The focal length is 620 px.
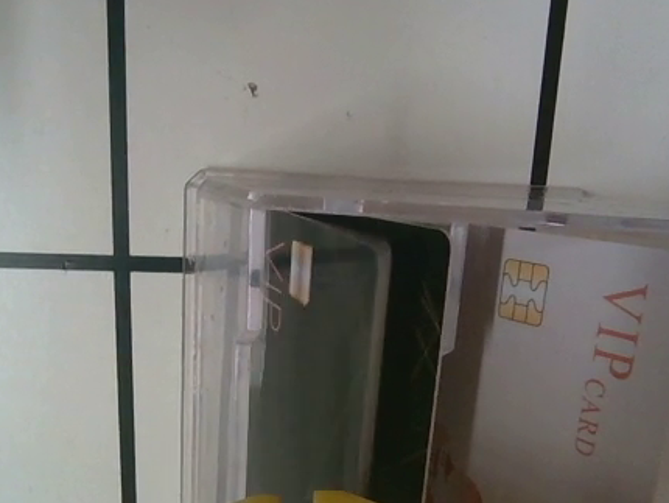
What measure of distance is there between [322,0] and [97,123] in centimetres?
5.9

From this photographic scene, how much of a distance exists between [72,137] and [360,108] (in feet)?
0.222

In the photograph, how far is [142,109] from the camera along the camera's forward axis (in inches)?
5.60

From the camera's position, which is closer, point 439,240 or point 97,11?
point 439,240

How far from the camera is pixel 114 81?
0.462 feet

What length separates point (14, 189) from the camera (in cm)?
14.2

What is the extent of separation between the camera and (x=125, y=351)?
0.150 meters

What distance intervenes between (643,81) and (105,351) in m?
0.144

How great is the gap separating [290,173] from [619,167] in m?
0.079

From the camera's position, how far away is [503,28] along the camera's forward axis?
147 mm

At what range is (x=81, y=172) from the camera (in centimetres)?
14.3

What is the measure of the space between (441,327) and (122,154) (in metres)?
0.087

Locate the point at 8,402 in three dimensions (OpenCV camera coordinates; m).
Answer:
(-0.084, 0.039, 0.149)

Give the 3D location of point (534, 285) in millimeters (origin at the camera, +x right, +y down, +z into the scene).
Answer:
(35, 6, 112)

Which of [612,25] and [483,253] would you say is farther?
[612,25]

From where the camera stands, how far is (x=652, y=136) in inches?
6.05

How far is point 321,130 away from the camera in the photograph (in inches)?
5.77

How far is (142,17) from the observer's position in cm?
13.9

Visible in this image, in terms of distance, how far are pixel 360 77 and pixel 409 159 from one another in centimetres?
2.2

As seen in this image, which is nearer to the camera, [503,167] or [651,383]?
[651,383]

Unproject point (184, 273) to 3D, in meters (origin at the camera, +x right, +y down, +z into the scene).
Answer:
(-0.037, 0.005, 0.149)
